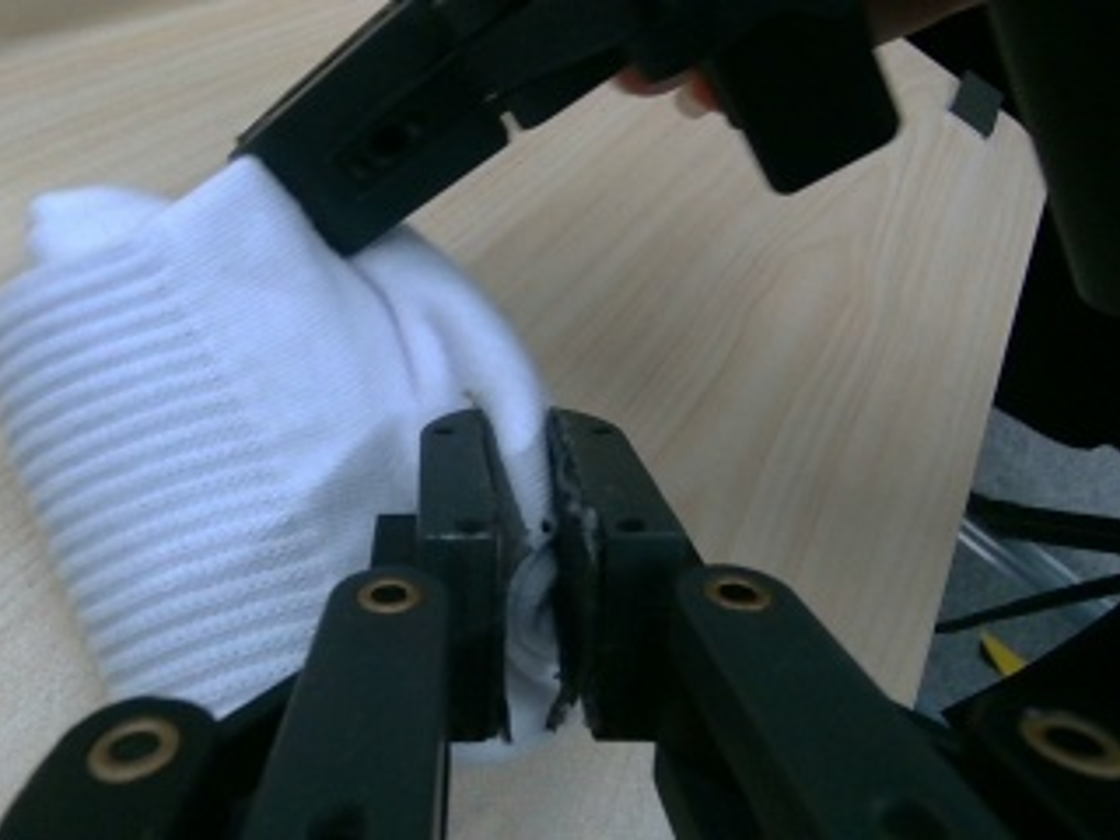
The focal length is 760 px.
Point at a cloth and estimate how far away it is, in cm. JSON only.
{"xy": [187, 435], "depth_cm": 8.3}
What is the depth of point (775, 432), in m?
0.190
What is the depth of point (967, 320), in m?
0.247
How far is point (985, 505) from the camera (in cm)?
105.4
